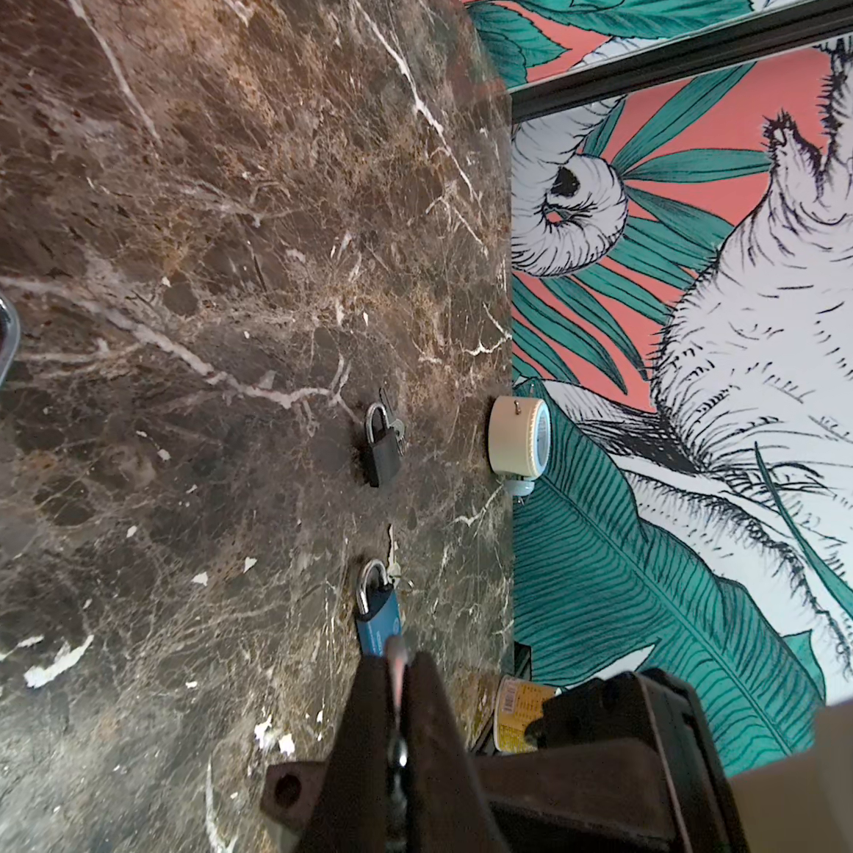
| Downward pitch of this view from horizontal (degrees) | 25° |
